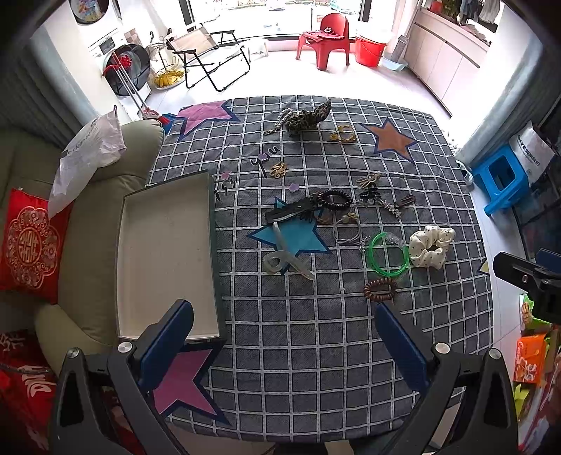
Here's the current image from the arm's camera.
**Question:** What's the extra depth of the empty white tray at (164, 259) beyond the grey checked cloth at (315, 349)?
**Answer:** Looks like 5.1 centimeters.

**Question:** What's the extra depth of the leopard scrunchie at (306, 117) beyond the white dotted scrunchie at (432, 247)?
**Answer:** Looks like 7.0 centimeters.

**Question:** What's the extra depth of the spot at pixel (387, 95) beyond the spot at pixel (288, 186)?
**Answer:** Looks like 93.9 centimeters.

**Question:** What's the extra depth of the spot at pixel (292, 92) beyond the spot at pixel (306, 292)?
**Answer:** Looks like 99.9 centimeters.

**Question:** What's the extra depth of the spot at pixel (243, 153) beyond the spot at pixel (435, 330)?
**Answer:** Looks like 13.2 centimeters.

